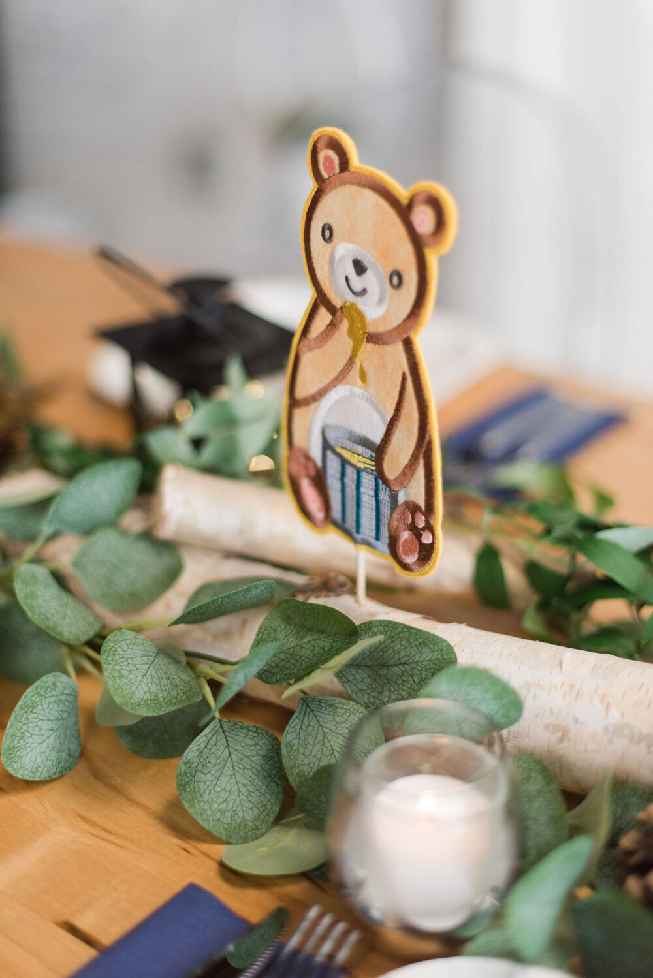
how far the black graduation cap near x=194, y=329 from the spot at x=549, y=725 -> 29.0 centimeters
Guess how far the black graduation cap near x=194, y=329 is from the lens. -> 62.6 centimeters
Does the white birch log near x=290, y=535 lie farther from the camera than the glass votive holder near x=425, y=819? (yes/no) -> Yes
